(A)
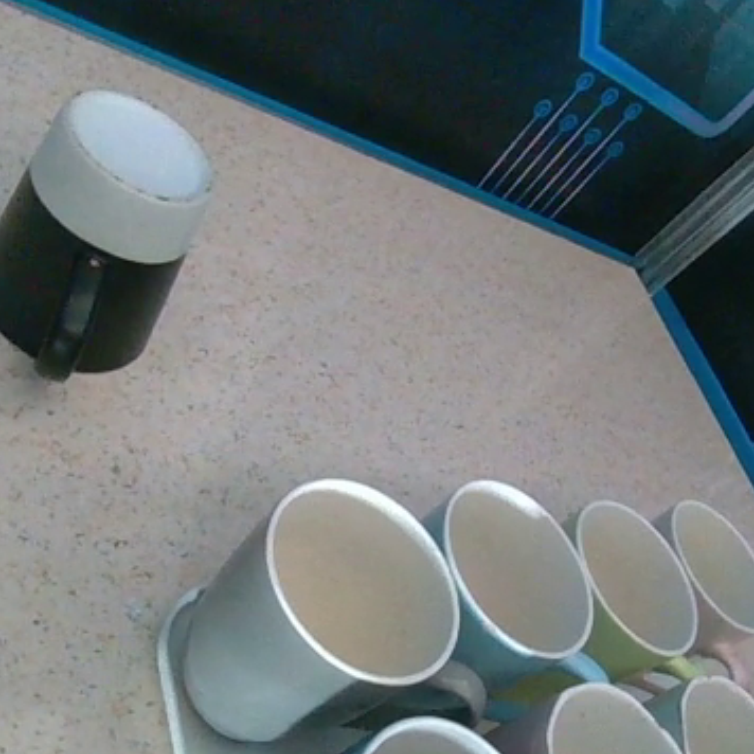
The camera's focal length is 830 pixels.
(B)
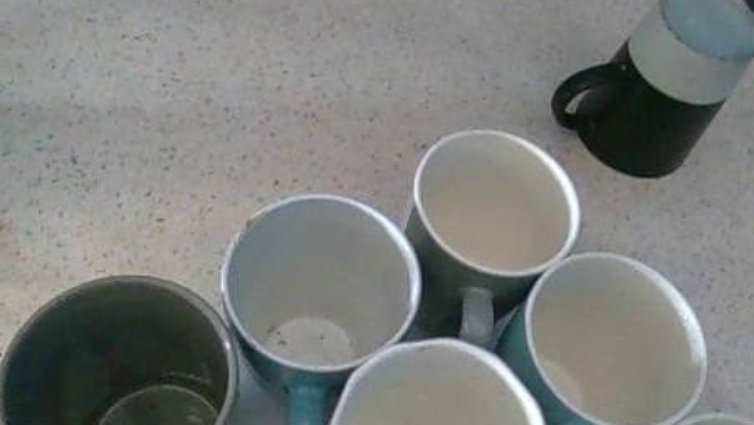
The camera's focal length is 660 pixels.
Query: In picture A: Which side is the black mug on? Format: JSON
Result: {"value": "left"}
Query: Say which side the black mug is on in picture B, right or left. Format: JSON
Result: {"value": "right"}
